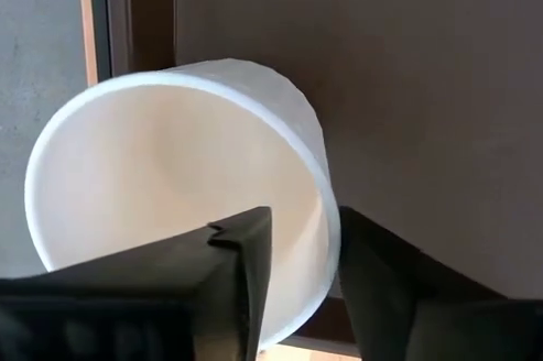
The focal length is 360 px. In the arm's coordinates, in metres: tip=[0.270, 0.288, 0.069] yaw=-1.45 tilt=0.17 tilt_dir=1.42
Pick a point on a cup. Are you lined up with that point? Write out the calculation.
Cup: pixel (173, 174)
Going straight down, the gripper lands at: (307, 170)
Gap right in the image ≈ -0.055 m
Gap up in the image ≈ 0.003 m
Image right, in the arm's axes = (cos(yaw), sin(yaw)) = (cos(-1.45), sin(-1.45)) = (0.121, -0.993)
Image up, in the arm's axes = (-sin(yaw), cos(yaw)) = (0.993, 0.121)
Move = gap right × image right + gap up × image up = -0.055 × (0.121, -0.993) + 0.003 × (0.993, 0.121) = (-0.004, 0.055) m
Target = tip + move = (0.270, 0.288) + (-0.004, 0.055) = (0.266, 0.343) m
Length of the move = √((-0.004)² + 0.055²) = 0.055 m
Lined up (within 0.02 m)? 0.055 ≥ 0.02, so no
